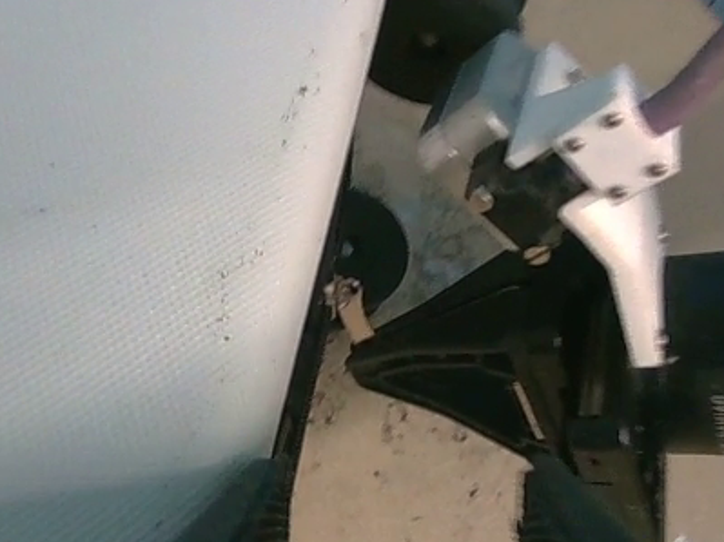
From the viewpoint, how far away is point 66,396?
0.094 metres

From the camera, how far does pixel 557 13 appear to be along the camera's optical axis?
0.516 m

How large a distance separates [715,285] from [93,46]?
0.512ft

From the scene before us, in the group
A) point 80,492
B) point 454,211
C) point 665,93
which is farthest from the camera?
point 454,211

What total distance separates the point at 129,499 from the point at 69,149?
0.180ft

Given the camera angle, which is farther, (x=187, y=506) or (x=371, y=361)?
(x=371, y=361)

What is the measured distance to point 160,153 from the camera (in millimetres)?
114

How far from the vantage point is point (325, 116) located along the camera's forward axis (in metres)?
0.126

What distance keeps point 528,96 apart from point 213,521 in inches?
4.62

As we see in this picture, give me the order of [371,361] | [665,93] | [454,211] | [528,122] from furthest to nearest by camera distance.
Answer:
1. [454,211]
2. [371,361]
3. [528,122]
4. [665,93]

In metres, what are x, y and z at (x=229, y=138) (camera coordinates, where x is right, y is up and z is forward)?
(-0.022, 0.022, 0.117)

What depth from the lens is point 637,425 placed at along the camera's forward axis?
0.567 feet

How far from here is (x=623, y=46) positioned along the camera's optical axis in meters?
0.516

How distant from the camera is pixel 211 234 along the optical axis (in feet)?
0.356

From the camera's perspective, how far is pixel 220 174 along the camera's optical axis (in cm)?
11.4

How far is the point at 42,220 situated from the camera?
105 mm

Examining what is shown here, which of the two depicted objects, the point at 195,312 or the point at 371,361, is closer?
the point at 195,312

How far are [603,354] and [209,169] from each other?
0.366 ft

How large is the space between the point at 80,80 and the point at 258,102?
0.096 ft

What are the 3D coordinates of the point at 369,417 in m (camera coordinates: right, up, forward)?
(0.004, -0.067, 0.325)

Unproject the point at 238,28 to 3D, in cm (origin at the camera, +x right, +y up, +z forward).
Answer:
(-2.3, 4.5, 13.0)

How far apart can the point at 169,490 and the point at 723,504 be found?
338mm

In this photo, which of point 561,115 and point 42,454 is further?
point 561,115
